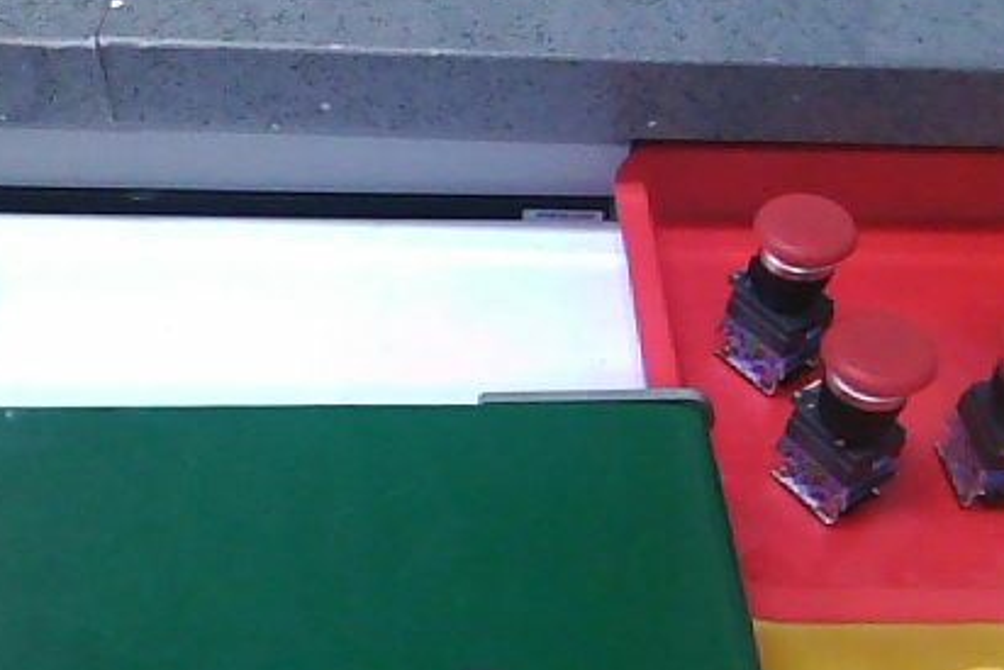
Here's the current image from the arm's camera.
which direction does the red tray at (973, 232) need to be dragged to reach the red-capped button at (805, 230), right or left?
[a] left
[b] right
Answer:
[a] left
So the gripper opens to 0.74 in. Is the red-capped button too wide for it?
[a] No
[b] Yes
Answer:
[b] Yes
